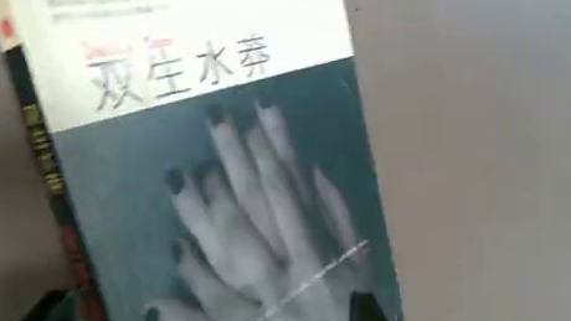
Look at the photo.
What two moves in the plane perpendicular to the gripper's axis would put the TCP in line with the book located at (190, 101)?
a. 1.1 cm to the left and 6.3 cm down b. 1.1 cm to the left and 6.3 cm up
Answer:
b
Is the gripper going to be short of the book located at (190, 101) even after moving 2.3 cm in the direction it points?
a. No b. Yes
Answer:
b
